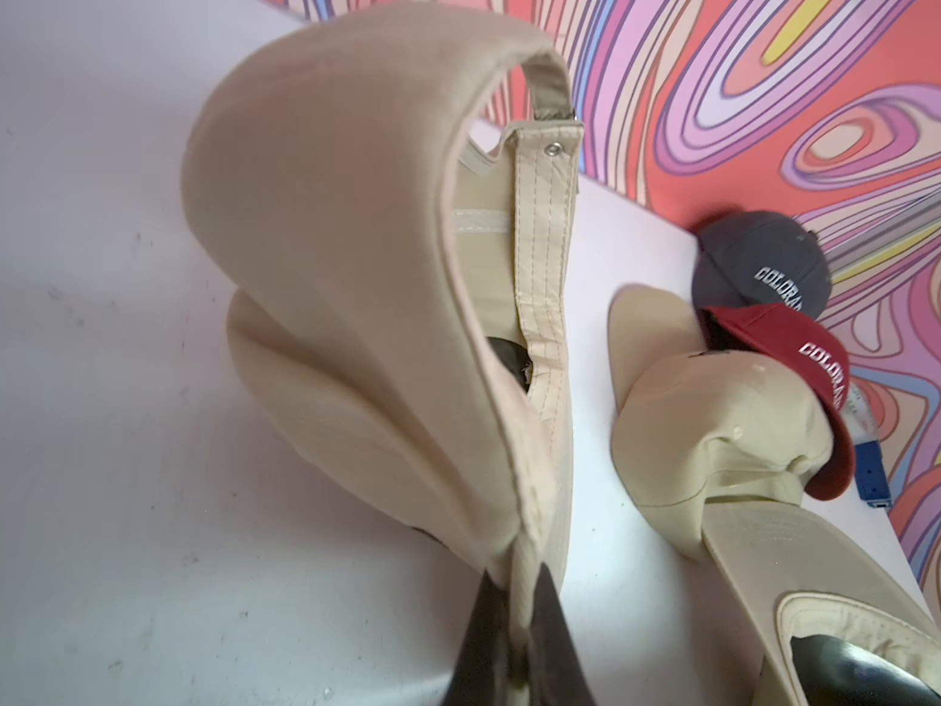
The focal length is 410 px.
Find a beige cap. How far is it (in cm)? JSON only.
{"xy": [720, 429], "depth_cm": 26.9}
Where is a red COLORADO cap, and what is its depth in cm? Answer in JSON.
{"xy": [772, 330], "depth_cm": 42.0}
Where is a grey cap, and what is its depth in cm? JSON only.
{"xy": [764, 263], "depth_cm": 51.1}
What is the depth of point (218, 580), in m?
0.159
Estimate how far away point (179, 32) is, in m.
0.245
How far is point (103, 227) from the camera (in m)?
0.183
